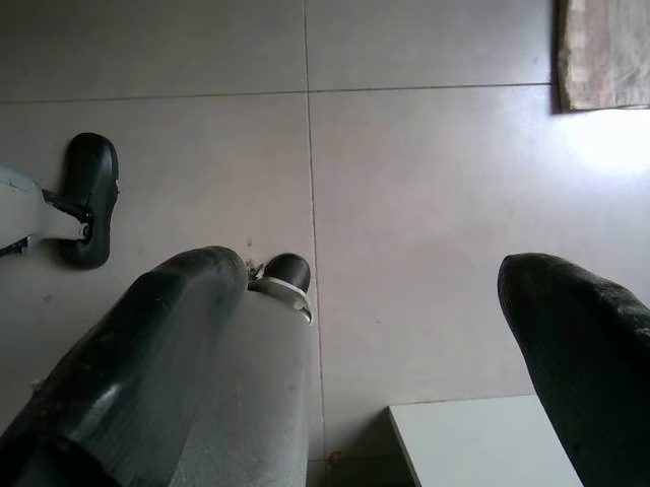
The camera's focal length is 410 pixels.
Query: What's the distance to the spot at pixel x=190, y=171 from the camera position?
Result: Approximately 23.5 inches.
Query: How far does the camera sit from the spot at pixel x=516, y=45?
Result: The camera is 23.8 inches from the spot at pixel x=516, y=45.
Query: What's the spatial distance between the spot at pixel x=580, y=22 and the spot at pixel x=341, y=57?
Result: About 14.0 inches apart.
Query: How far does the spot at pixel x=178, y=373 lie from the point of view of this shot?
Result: About 2.7 inches from the camera.
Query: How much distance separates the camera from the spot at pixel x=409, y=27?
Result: About 23.4 inches.
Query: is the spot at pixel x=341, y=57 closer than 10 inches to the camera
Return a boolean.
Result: False
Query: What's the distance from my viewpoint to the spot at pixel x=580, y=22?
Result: Its depth is about 23.5 inches.
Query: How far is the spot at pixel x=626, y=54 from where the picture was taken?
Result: Depth: 23.9 inches.
